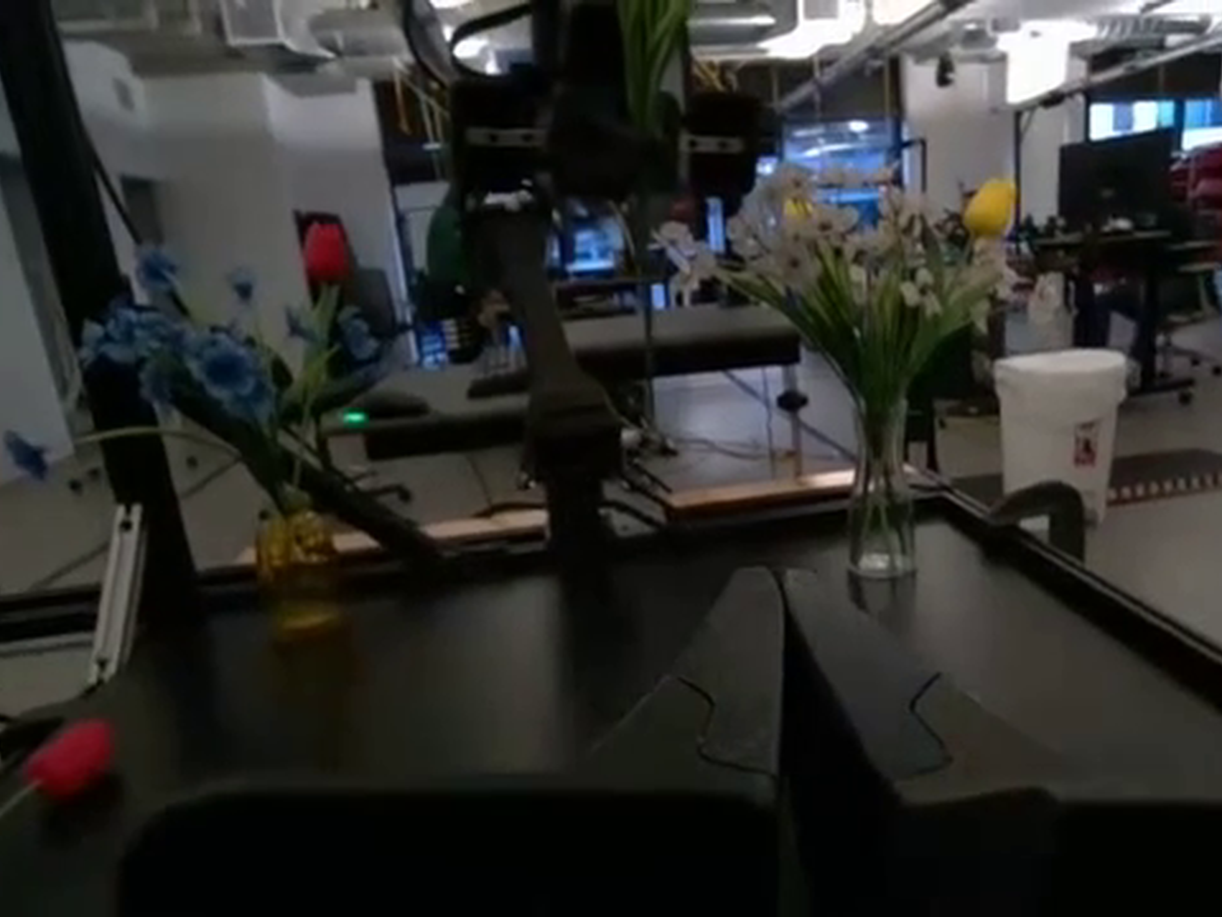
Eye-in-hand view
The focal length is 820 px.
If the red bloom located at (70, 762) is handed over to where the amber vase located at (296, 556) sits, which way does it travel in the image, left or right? Right.
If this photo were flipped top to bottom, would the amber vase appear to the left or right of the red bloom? Right.
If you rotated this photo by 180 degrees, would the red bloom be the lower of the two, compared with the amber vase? No.
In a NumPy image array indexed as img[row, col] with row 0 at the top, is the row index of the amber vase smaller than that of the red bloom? Yes.
